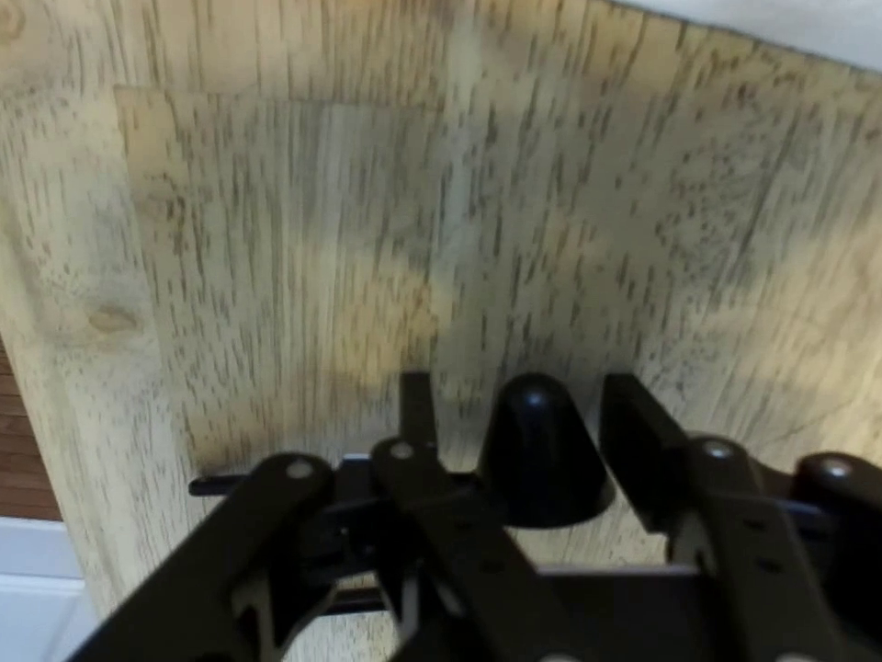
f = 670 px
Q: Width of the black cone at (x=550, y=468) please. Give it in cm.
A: 2.9 cm
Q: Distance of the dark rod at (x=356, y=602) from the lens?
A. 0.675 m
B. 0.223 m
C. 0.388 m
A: B. 0.223 m
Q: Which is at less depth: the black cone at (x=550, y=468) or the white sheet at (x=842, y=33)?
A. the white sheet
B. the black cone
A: A. the white sheet
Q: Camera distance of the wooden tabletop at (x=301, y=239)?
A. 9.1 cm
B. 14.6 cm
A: B. 14.6 cm
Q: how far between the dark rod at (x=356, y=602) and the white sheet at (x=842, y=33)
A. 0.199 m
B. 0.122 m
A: A. 0.199 m
